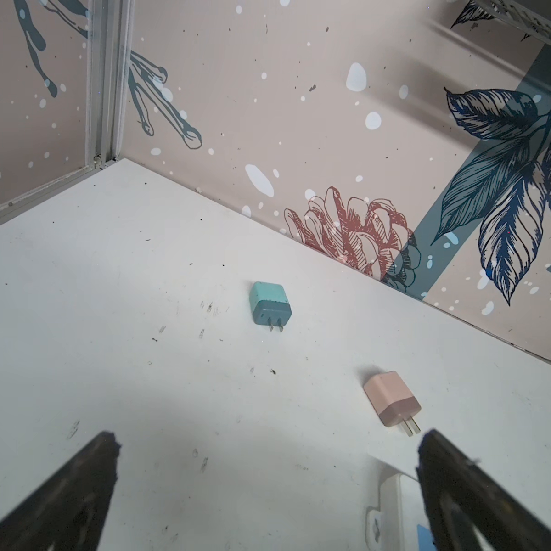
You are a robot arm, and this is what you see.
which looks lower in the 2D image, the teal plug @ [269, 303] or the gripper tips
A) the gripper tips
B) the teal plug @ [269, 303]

A

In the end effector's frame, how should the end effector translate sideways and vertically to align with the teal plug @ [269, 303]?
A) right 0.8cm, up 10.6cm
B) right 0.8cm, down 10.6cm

B

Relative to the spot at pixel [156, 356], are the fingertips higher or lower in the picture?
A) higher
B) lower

B

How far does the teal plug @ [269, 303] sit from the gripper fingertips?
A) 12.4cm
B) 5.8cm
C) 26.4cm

C

